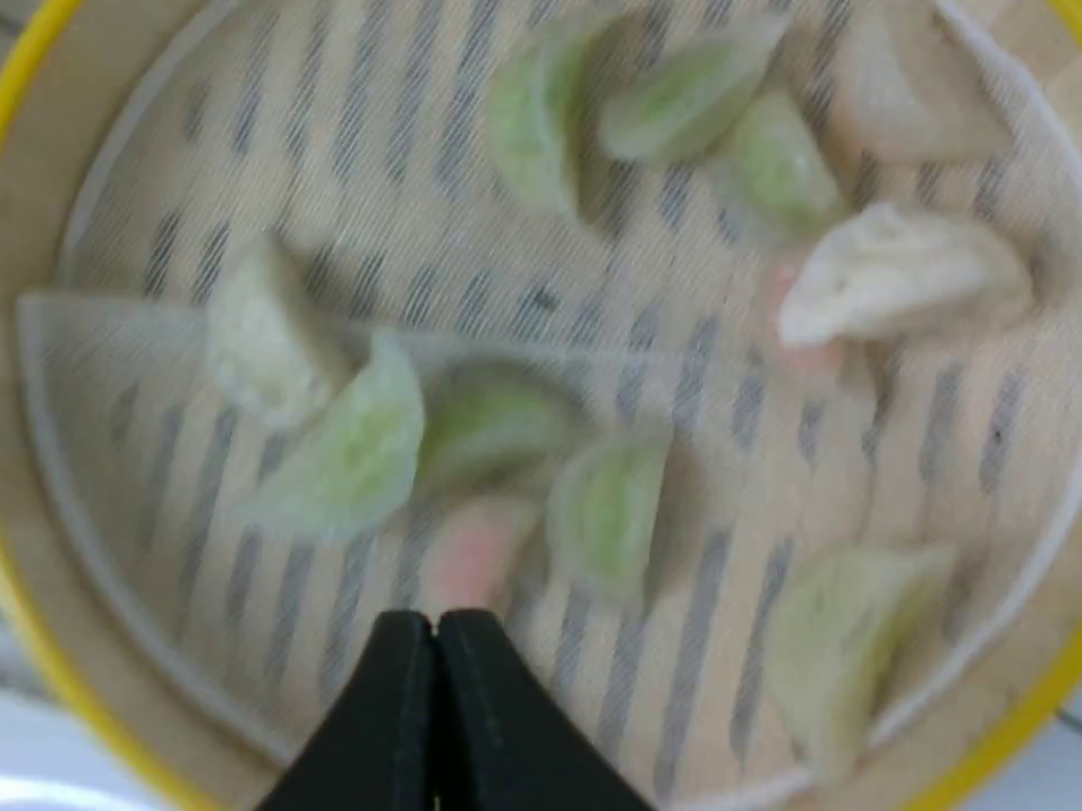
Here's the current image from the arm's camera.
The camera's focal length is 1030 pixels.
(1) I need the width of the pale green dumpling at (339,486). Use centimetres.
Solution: To fit around the pale green dumpling at (339,486), the fingers should spread 2.8 centimeters.
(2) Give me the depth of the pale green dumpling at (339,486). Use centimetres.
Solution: The camera is separated from the pale green dumpling at (339,486) by 23.7 centimeters.
